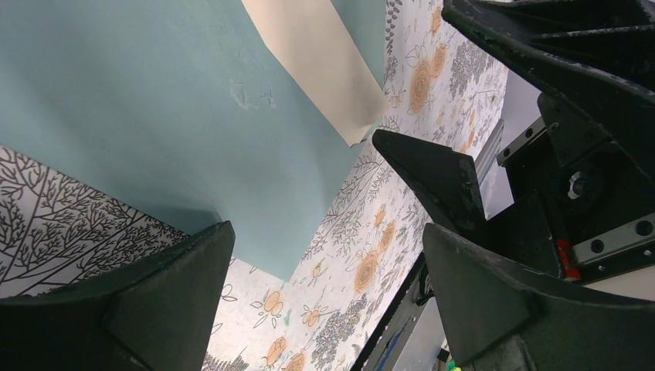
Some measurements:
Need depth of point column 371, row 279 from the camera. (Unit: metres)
0.326 metres, roughly.
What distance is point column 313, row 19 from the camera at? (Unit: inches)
I'd say 6.2 inches.
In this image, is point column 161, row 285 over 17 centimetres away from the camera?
Nope.
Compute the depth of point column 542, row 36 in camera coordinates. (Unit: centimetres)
Roughly 13.4 centimetres from the viewpoint.
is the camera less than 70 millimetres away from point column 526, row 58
Nope.
